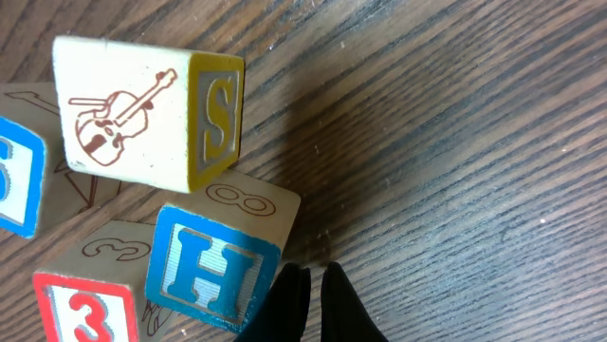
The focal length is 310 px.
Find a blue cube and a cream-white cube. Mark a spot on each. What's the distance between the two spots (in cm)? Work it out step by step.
Blue cube: pixel (17, 176), depth ≈ 7.3 cm
Cream-white cube: pixel (123, 119), depth ≈ 6.4 cm
Offset across the image ≈ 3.3 cm
Depth offset = 7.3 - 6.4 = 0.9 cm
Total distance = √(offset across the image² + depth offset²) = √(3.3² + 0.9²) = 3.4 cm
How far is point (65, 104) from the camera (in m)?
0.065
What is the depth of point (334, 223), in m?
0.099
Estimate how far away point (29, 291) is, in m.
0.128
